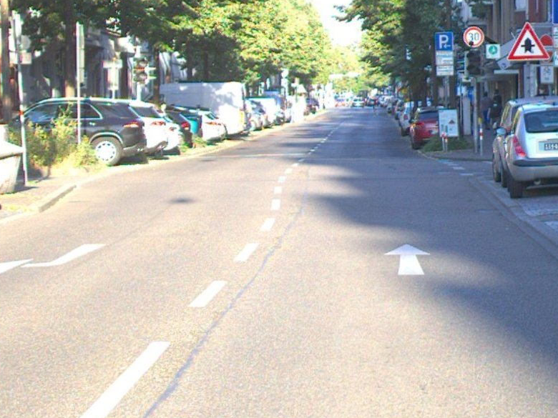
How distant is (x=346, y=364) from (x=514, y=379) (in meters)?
1.26

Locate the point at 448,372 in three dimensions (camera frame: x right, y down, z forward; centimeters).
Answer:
(98, 94, 1418)

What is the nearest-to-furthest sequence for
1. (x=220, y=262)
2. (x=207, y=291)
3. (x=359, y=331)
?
(x=359, y=331) < (x=207, y=291) < (x=220, y=262)

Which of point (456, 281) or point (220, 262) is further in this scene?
point (220, 262)

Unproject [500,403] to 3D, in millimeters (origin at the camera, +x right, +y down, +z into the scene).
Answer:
(1162, 1014, 12838)

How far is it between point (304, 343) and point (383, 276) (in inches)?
254

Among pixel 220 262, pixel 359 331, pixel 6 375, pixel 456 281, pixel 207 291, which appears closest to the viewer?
pixel 6 375

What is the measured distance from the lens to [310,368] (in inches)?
573

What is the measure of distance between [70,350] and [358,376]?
7.49ft

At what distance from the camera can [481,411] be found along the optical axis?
12.4m

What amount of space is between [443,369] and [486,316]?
11.9 ft

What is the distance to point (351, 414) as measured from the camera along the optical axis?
12.4 m

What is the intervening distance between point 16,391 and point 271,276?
9.20m

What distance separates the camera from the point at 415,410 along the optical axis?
41.2 feet

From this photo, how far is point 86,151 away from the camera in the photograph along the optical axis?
56.8 meters

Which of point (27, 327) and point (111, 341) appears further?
point (27, 327)

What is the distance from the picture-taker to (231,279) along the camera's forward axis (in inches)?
878

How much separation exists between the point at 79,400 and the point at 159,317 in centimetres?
504

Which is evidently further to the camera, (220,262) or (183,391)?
(220,262)

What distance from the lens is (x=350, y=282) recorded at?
21654mm

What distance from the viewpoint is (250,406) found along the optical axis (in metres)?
12.7

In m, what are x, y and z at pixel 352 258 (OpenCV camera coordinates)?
(0.76, 0.51, 25.48)

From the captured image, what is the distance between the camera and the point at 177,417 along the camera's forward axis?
12351mm
